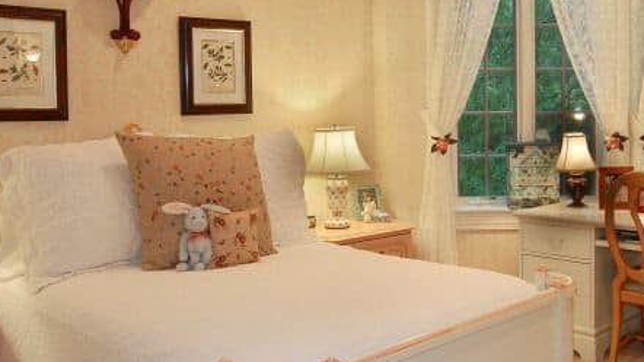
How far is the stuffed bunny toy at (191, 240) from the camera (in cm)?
285.5
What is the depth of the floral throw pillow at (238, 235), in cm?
293.0
